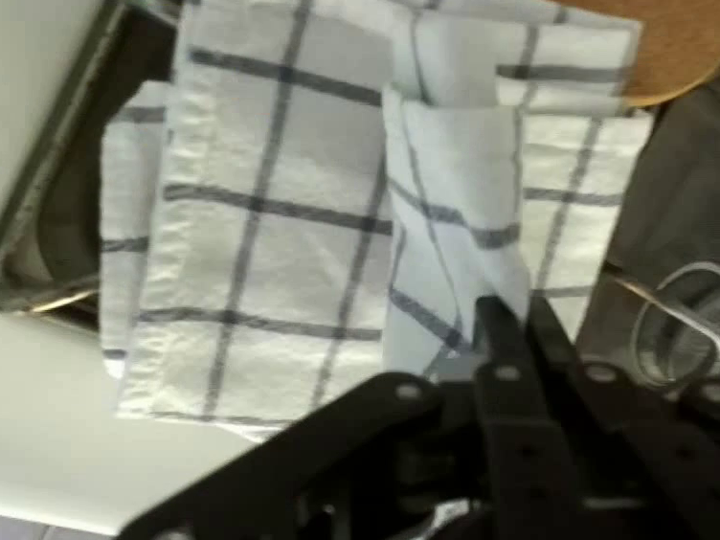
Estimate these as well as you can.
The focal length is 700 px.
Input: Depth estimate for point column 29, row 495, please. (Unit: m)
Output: 0.260 meters
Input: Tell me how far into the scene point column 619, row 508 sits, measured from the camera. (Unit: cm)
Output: 9.5 centimeters
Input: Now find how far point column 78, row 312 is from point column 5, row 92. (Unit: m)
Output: 0.075 meters
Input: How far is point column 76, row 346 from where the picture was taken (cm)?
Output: 25.0 centimeters
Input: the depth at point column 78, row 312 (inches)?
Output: 9.7 inches
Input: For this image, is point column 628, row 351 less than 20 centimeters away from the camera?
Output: no
